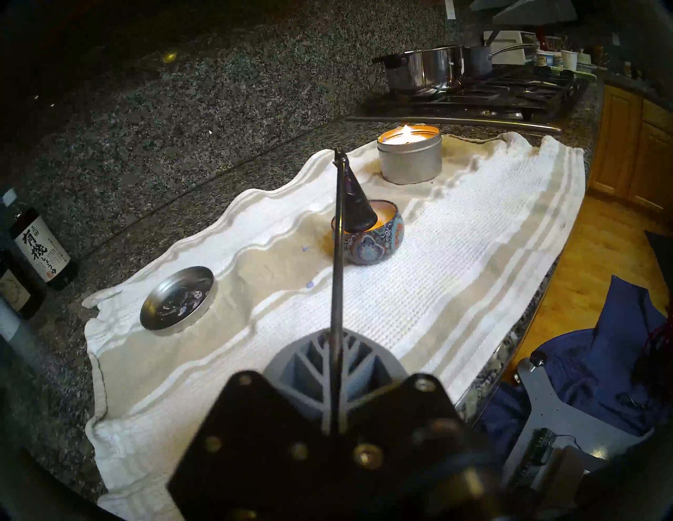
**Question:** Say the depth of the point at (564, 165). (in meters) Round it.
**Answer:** 0.26

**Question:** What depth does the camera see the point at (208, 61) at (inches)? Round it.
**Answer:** 18

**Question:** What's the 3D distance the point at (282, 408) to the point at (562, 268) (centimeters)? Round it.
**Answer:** 163

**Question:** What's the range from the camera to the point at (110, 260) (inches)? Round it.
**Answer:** 15

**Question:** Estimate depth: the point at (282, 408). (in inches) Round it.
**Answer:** 3

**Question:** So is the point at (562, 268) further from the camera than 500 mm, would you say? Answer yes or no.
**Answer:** yes

